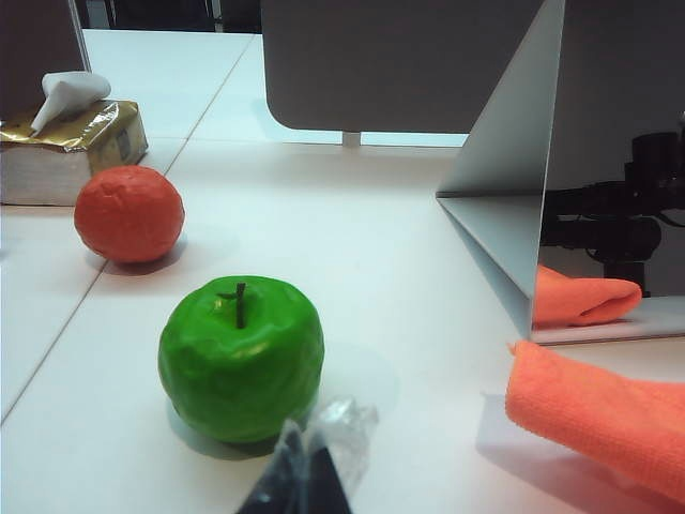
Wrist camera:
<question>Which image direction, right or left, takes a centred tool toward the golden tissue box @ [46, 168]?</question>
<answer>left</answer>
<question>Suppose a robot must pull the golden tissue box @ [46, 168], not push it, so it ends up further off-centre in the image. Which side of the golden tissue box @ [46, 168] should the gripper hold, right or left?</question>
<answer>left</answer>
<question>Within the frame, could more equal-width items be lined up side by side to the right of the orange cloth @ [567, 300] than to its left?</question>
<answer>no</answer>
